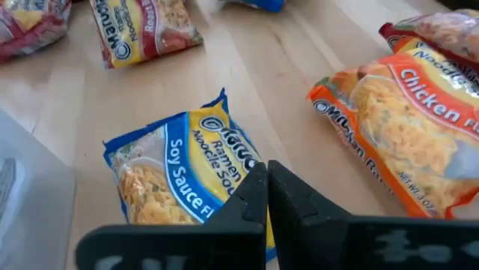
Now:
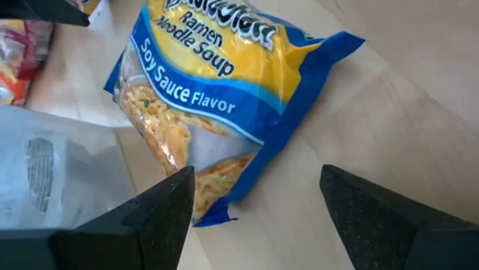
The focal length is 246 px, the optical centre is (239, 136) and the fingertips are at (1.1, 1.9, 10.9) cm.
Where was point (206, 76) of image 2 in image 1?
[220, 198]
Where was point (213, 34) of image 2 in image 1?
[234, 170]
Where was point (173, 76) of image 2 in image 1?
[190, 181]
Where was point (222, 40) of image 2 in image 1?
[240, 178]
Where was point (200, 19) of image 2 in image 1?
[227, 153]
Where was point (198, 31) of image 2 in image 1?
[223, 160]
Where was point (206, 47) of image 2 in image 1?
[226, 176]
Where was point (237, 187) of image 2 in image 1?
out of view
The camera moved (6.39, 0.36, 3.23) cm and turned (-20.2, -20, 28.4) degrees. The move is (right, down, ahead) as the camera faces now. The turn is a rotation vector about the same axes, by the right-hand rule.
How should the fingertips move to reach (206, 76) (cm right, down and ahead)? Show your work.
In image 1: (220, 198)
Lens distortion: small
With the camera's turn undone = (220, 198) rotated by (20.2, 20, -28.4) degrees = (316, 93)
Parallax in x = 316 - 206 = 110 px
Pixels from centre = 316 - 239 = 77 px
Depth = (focal length * move right - pixels from centre * move ahead) / parallax = (246 * 6.39 - 77 * 3.23) / 110 = (1571.94 - 248.71) / 110 = 1323.23 / 110 = 12.0 cm
Right of the camera = (x - centre x) * depth / focal length = (206 - 239) * 12.0 / 246 = -1.6 cm
Down from the camera = (y - centre y) * depth / focal length = (76 - 136) * 12.0 / 246 = -2.9 cm
Offset = (right, down, depth) - fingertips = (-1.6, -2.9, 12.0) - (1.1, 1.9, 10.9) = (-2.7, -4.8, 1.1) cm
Is that point where the fingertips would close? no
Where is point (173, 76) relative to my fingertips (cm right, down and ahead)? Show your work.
In image 1: (190, 181)
Lens distortion: small
With the camera's turn undone = (190, 181) rotated by (20.2, 20, -28.4) degrees = (280, 93)
Parallax in x = 280 - 173 = 107 px
Pixels from centre = 280 - 239 = 41 px
Depth = (focal length * move right - pixels from centre * move ahead) / parallax = (246 * 6.39 - 41 * 3.23) / 107 = (1571.94 - 132.43) / 107 = 1439.51 / 107 = 13.5 cm
Right of the camera = (x - centre x) * depth / focal length = (173 - 239) * 13.5 / 246 = -3.6 cm
Down from the camera = (y - centre y) * depth / focal length = (76 - 136) * 13.5 / 246 = -3.3 cm
Offset = (right, down, depth) - fingertips = (-3.6, -3.3, 13.5) - (1.1, 1.9, 10.9) = (-4.7, -5.2, 2.6) cm
Is that point where the fingertips would close? no
